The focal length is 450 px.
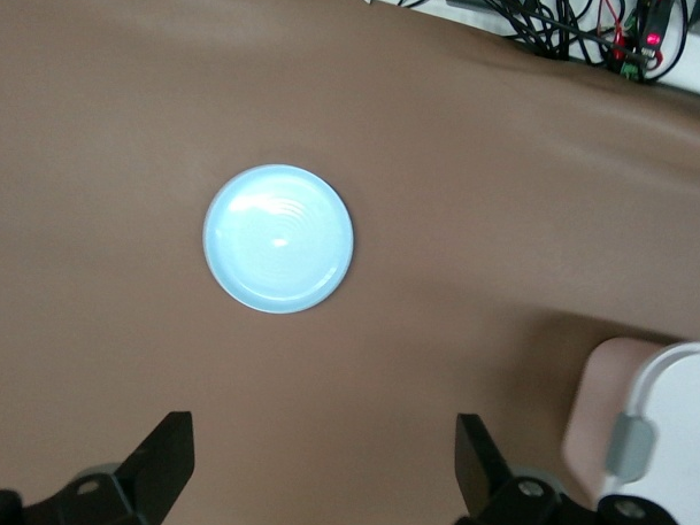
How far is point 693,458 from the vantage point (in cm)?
43.7

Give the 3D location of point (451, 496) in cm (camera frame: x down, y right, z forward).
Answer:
(32.1, 13.8, 60.0)

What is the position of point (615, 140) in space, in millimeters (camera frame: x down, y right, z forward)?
(-158, 345, 575)

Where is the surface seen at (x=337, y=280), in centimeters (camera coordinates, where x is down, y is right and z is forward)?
(2.4, -1.6, 57.2)

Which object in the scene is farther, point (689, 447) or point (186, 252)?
point (186, 252)

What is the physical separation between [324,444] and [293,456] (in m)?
0.046

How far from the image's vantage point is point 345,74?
571 millimetres

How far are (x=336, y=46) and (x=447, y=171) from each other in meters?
0.214

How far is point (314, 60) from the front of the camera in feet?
1.871

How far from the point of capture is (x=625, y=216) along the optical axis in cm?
58.1

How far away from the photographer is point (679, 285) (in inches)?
22.98

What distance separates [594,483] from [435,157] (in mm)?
427

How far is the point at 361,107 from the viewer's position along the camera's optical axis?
22.58 inches

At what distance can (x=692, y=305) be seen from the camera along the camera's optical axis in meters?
0.585

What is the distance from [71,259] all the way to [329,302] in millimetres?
343

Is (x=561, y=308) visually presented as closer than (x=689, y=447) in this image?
No

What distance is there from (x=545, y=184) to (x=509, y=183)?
0.047 meters

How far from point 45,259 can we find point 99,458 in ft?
0.913

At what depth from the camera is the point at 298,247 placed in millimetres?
576

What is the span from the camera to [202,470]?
597mm
